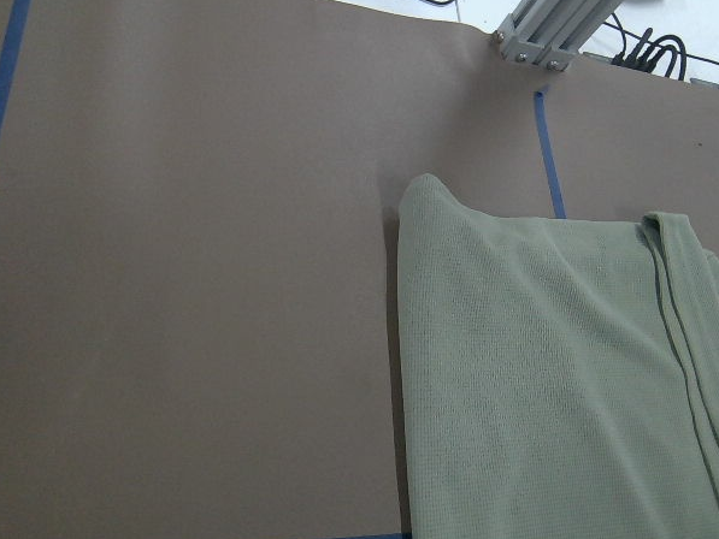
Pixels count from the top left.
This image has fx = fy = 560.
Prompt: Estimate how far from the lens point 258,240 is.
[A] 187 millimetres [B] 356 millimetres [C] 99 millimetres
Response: B

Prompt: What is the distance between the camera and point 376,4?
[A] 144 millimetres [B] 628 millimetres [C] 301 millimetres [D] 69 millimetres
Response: B

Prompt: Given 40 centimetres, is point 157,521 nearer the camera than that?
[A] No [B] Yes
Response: B

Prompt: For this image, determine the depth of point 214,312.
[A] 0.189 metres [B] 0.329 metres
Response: B

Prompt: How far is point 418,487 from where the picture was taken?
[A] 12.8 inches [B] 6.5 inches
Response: A

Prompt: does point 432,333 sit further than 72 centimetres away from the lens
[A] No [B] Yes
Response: A

